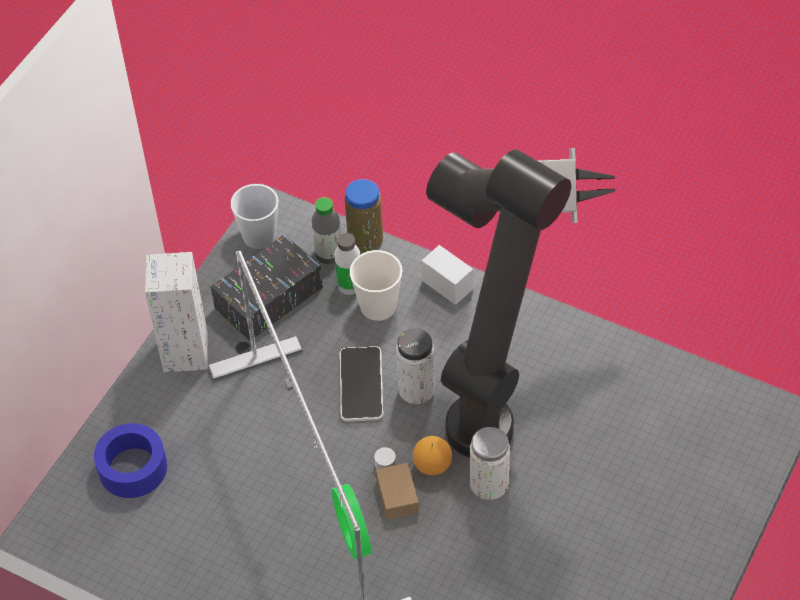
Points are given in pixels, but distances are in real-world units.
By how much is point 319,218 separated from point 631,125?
1414 mm

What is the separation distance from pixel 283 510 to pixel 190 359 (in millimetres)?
323

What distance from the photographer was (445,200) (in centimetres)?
286.7

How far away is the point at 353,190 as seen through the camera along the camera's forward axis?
3.218m

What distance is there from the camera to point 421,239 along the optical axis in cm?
422.9

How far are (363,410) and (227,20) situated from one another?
183.5 cm

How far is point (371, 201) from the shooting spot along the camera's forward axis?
320.3 centimetres

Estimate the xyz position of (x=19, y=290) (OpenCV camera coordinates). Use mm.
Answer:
(-676, -17, 3315)

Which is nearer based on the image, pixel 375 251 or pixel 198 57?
pixel 375 251

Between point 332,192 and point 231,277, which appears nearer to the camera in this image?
point 231,277

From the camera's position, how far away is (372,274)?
3218 millimetres

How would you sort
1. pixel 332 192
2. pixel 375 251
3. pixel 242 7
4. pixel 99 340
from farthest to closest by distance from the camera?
pixel 242 7 > pixel 332 192 > pixel 99 340 > pixel 375 251

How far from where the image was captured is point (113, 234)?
3.565m

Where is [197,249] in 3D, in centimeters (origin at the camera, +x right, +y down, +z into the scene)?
(-45.9, -11.5, 423.1)

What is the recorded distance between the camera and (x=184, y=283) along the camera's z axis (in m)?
2.992

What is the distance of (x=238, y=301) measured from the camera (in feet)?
10.405

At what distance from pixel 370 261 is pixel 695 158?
1395 mm
